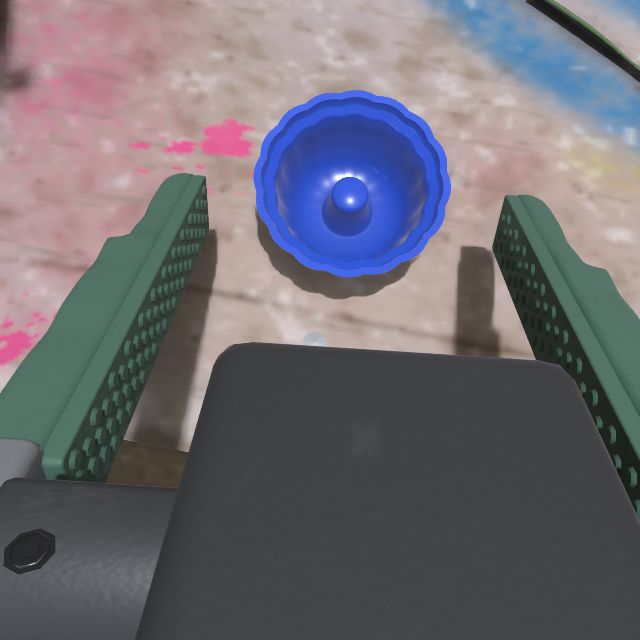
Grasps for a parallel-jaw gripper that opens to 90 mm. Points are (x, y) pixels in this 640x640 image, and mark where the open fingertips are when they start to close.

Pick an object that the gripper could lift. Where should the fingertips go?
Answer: [[229, 187], [467, 225]]

